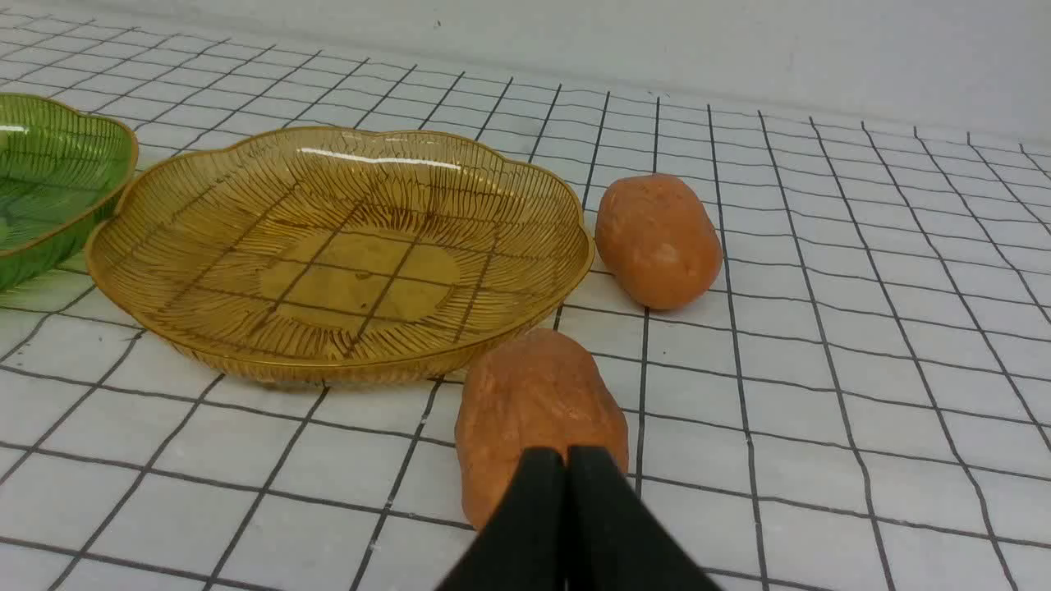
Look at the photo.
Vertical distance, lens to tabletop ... 23.0 centimetres.
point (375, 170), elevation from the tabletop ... 2.0 centimetres.
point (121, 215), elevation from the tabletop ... 3.4 centimetres.
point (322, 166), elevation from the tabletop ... 2.0 centimetres.
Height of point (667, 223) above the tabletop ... 5.4 centimetres.
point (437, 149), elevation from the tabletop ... 3.4 centimetres.
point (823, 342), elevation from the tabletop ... 0.0 centimetres.
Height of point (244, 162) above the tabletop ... 2.8 centimetres.
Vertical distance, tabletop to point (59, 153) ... 1.7 centimetres.
